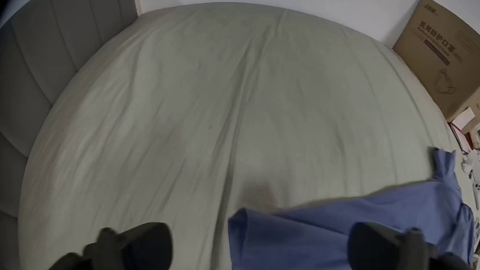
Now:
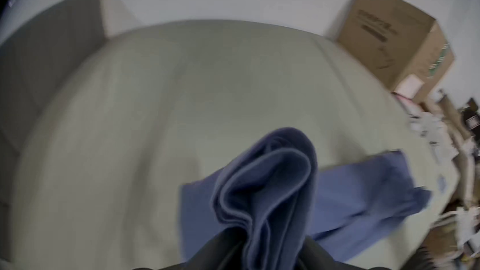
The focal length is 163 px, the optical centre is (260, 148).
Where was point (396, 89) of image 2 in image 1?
[454, 120]
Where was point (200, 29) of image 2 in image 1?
[255, 15]
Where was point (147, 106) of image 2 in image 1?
[197, 126]
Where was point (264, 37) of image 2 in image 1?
[332, 37]
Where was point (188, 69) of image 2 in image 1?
[254, 70]
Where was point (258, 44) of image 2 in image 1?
[330, 46]
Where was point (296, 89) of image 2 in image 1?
[387, 122]
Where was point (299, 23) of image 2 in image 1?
[360, 24]
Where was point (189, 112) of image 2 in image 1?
[271, 149]
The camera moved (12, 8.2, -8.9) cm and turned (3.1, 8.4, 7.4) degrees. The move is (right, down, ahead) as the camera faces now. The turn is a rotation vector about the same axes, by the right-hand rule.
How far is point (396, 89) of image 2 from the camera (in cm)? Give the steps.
In image 1: (454, 120)
Lens distortion: too large to triangulate
Depth ≈ 62.8 cm
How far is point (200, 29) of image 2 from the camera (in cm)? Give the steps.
In image 1: (255, 15)
Lens distortion: too large to triangulate
Depth ≈ 58.8 cm
